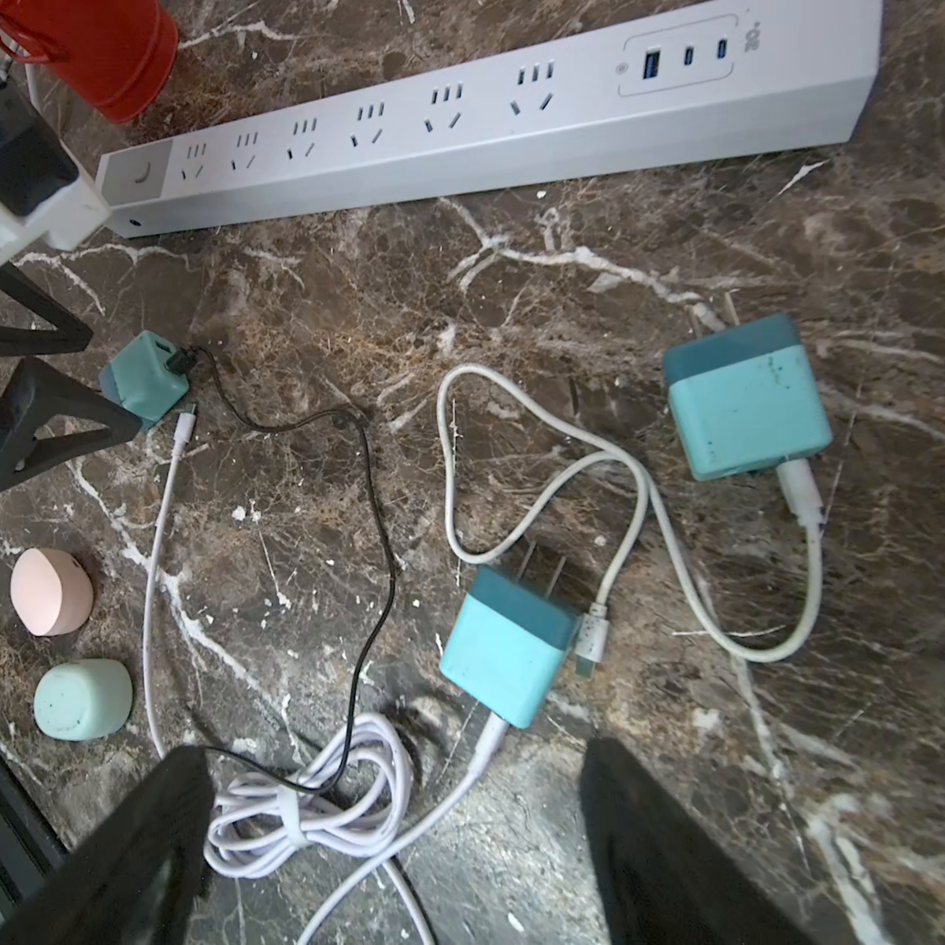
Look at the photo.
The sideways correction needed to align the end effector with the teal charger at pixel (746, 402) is 117 mm right.
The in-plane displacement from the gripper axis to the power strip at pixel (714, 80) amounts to 118 mm right and 121 mm up.
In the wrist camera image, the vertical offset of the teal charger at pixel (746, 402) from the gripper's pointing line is 27 mm up.
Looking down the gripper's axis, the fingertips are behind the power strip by 176 mm.
